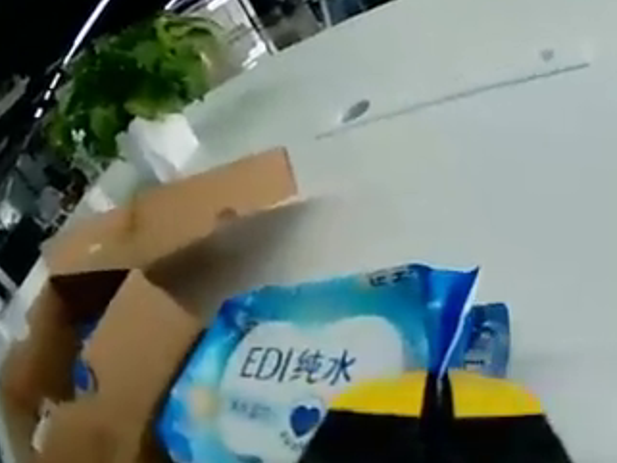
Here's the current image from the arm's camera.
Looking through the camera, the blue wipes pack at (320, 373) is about 142 millimetres away.
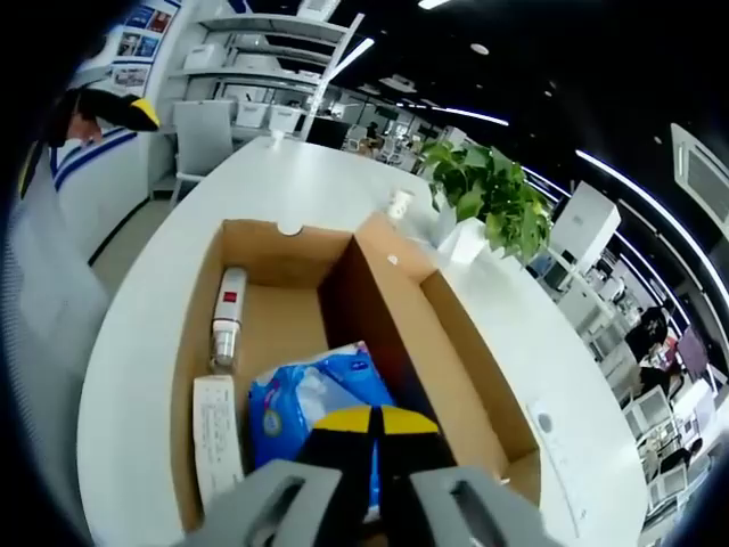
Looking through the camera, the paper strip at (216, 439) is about 93 millimetres away.
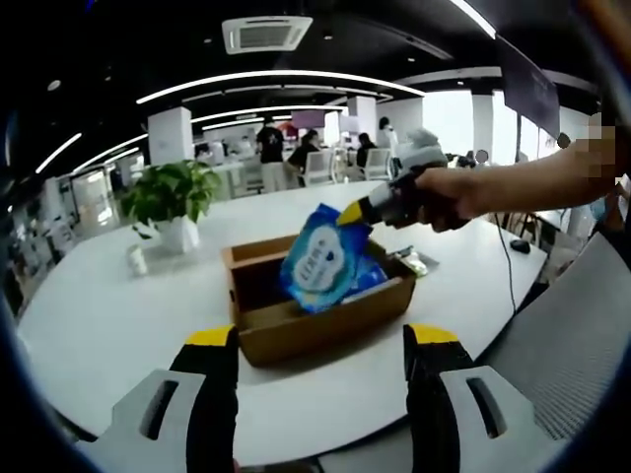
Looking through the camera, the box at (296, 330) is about 250 millimetres away.
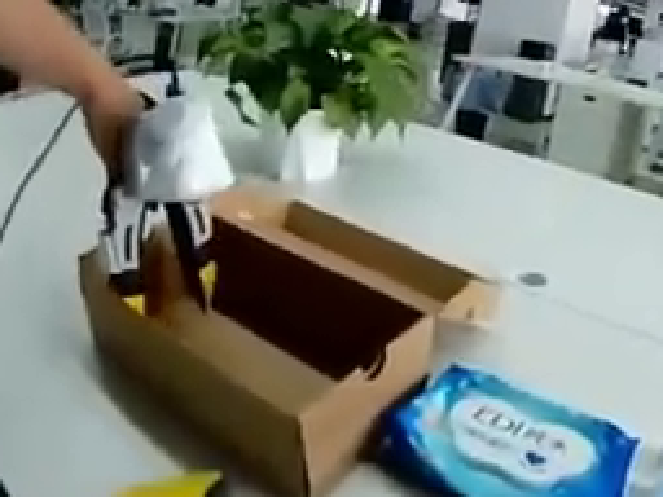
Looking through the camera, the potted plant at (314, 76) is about 811 millimetres away.
